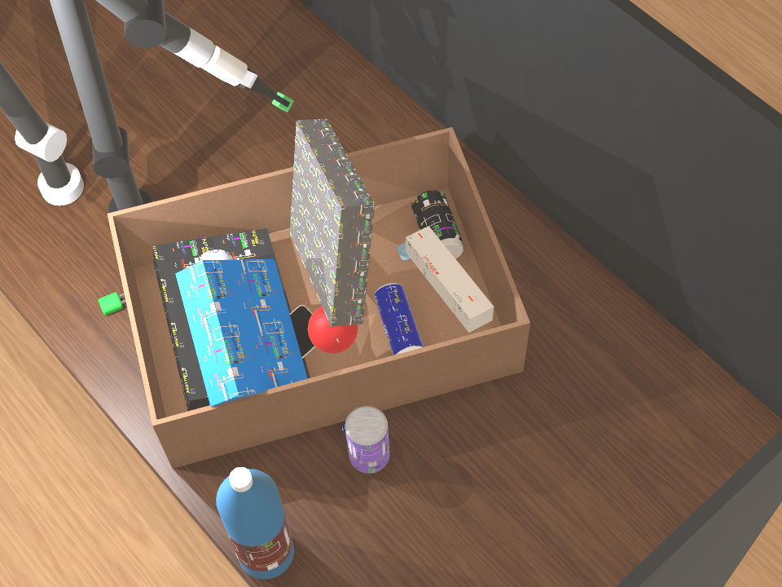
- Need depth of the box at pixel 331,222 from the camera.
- 1.89m
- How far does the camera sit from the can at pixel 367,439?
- 1.92m
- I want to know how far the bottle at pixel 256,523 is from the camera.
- 1.74m
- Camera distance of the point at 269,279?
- 2.01m
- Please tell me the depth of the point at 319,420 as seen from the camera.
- 2.04m
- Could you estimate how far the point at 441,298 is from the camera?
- 2.18m
